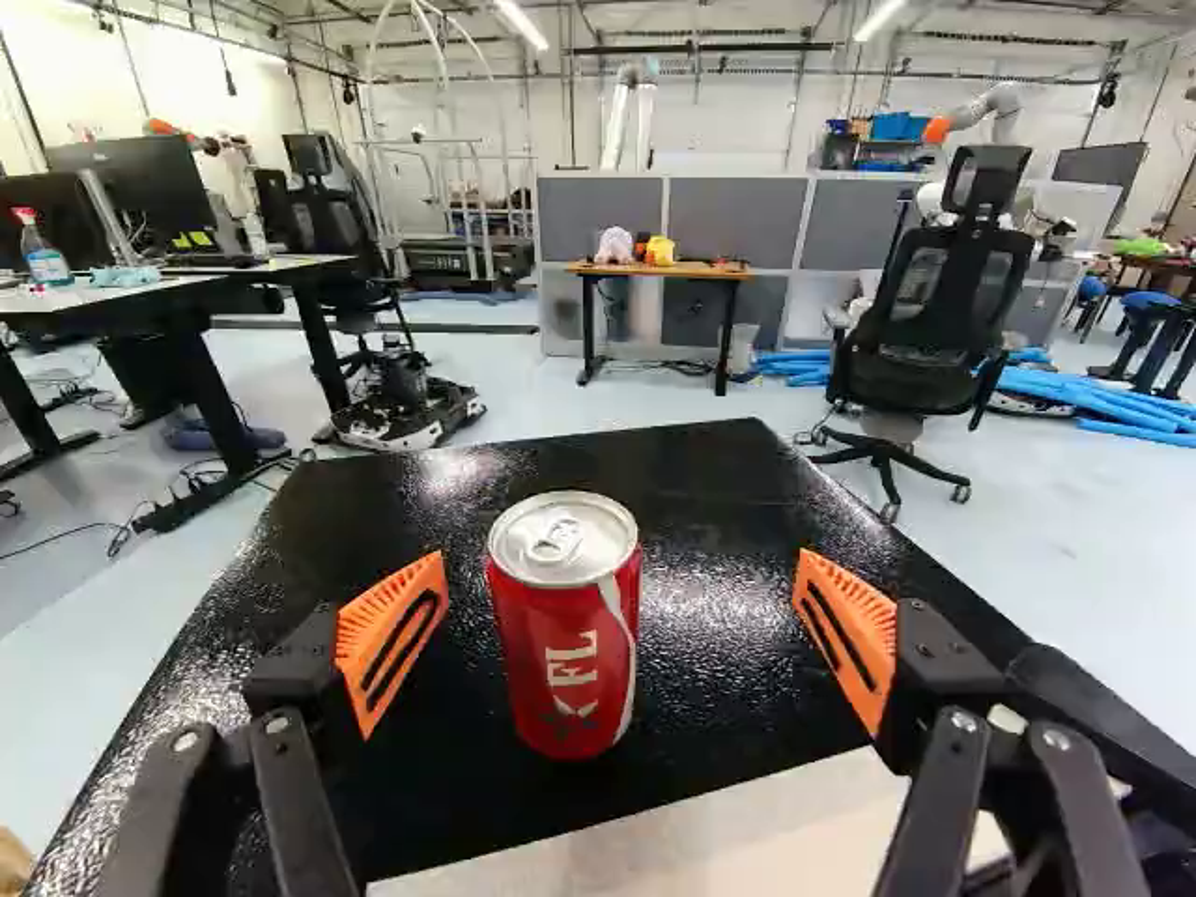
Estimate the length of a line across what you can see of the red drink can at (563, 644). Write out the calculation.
Real span ≈ 11.3 cm
Edges: (563, 492), (563, 759)
Span in the image = 759 - 492 = 267 px
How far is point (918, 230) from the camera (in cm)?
137.7
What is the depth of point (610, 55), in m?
6.018
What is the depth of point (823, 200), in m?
2.672
